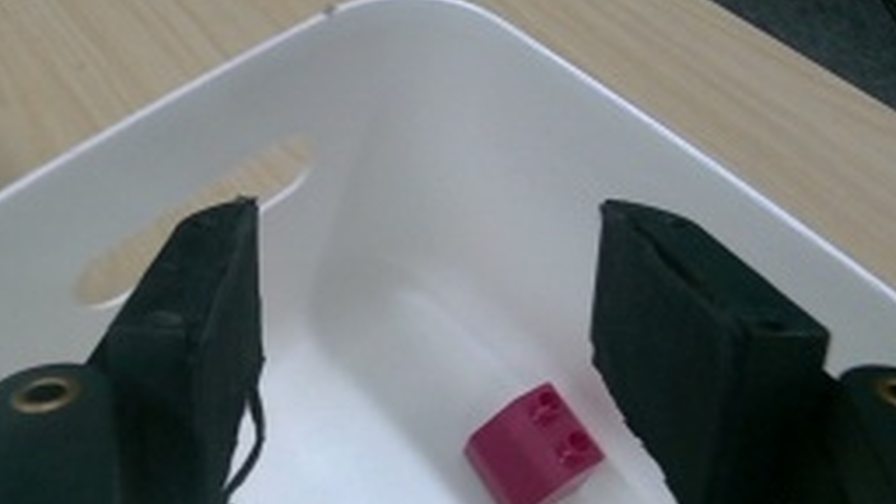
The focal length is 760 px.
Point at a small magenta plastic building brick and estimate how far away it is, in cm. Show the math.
Location: (533, 453)
Edges: (483, 484), (579, 420)
Size in pixels = √((579 - 483)² + (484 - 420)²) = 115 px
Actual size ≈ 4.0 cm
Depth = focal length × actual size / size in pixels = 760 × 4.0 / 115 = 26.4 cm
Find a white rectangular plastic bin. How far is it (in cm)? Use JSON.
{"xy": [201, 117], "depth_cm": 20.3}
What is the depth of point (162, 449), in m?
0.070
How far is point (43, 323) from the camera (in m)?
0.210
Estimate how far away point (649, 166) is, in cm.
19.1
